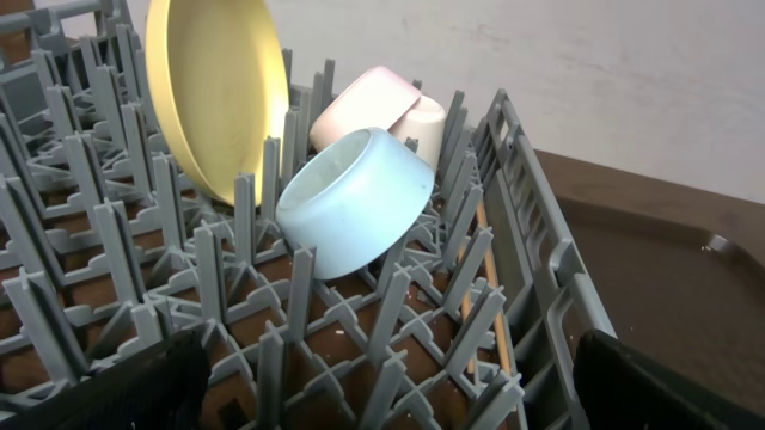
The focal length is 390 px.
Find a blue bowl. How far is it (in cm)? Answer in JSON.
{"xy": [357, 196], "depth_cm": 22.4}
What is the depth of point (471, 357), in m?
0.24
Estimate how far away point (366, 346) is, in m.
0.25
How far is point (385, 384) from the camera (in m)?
0.17
